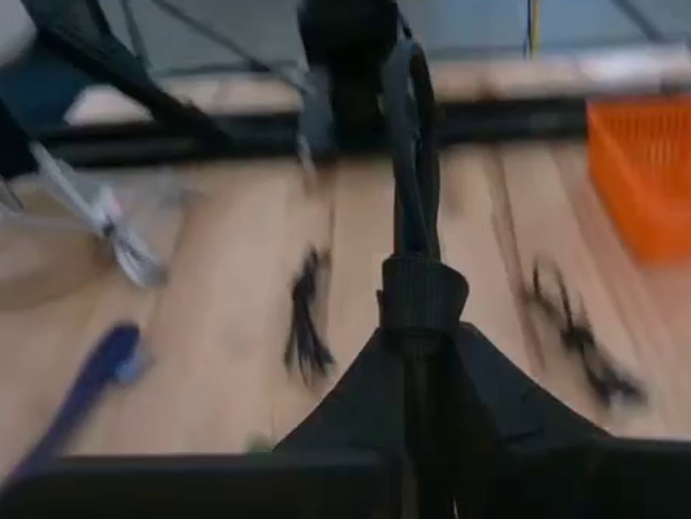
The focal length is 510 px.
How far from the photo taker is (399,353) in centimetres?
9.1

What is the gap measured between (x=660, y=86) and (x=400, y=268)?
58.7 centimetres

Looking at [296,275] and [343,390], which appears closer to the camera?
[343,390]

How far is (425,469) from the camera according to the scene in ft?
0.293

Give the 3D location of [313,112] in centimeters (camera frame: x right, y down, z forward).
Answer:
(-3.2, -15.1, 52.7)

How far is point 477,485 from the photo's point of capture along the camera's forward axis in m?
0.071

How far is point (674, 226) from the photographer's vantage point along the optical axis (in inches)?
14.17

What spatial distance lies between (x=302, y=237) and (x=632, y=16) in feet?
9.766

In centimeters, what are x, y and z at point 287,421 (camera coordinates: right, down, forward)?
(-3.6, 10.2, 31.9)

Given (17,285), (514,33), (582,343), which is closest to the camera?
(582,343)

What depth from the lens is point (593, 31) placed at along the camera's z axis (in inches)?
99.60

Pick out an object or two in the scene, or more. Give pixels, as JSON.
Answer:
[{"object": "black bundled USB cable", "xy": [410, 164]}]

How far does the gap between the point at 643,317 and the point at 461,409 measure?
330mm

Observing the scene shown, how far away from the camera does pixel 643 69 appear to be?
57.9 cm

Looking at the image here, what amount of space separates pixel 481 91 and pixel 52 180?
44.0cm

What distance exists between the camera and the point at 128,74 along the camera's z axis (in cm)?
46.6

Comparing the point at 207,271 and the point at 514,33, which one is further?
the point at 514,33

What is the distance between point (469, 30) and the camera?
2700 millimetres
